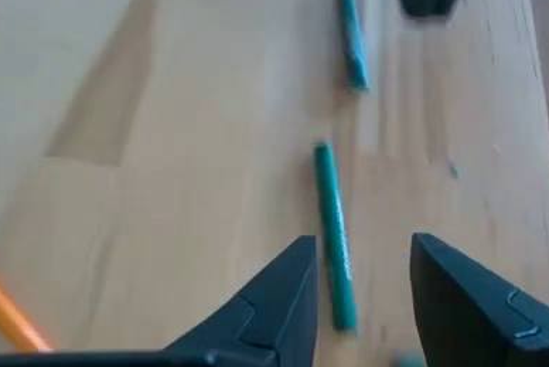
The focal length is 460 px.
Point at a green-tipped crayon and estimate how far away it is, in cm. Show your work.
Pixel: (327, 172)
Endpoints: (323, 142), (346, 329)
Size in the image = sqrt((346 - 323)**2 + (329 - 142)**2) = 188 px
True size ~ 7.2 cm
Distance = focal length * true size / size in the image = 460 * 7.2 / 188 = 17.6 cm
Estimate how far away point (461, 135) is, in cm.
19.9
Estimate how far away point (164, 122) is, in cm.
19.0
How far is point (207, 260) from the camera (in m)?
0.167
